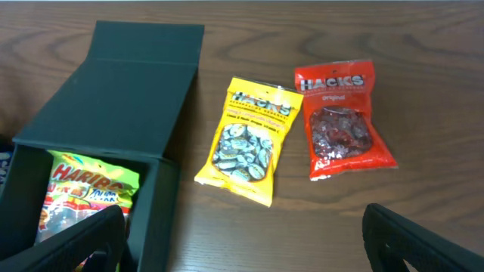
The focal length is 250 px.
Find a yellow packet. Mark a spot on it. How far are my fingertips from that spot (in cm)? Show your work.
Where the fingertips would meet: at (239, 224), depth ≈ 9.5 cm
Yellow packet: at (261, 106), depth ≈ 36.1 cm
Forward = object depth - fingertip depth = 36.1 - 9.5 = 26.6 cm
Right of the fingertips ≈ 3.2 cm
Down from the fingertips ≈ -7.6 cm
Distance = sqrt(forward^2 + right^2 + down^2) = sqrt(26.6^2 + 3.2^2 + (-7.6)^2) = 27.8 cm
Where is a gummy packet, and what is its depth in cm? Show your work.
Pixel: (335, 84)
Opposite edges: (336, 63), (353, 169)
Size in pixels = sqrt((353 - 336)^2 + (169 - 63)^2) = 107 px
Actual size ≈ 15.9 cm
Distance from the camera = focal length * actual size / size in pixels = 250 * 15.9 / 107 = 37.1 cm
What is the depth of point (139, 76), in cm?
38.9
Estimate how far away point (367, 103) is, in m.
0.35
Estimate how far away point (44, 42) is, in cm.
44.1
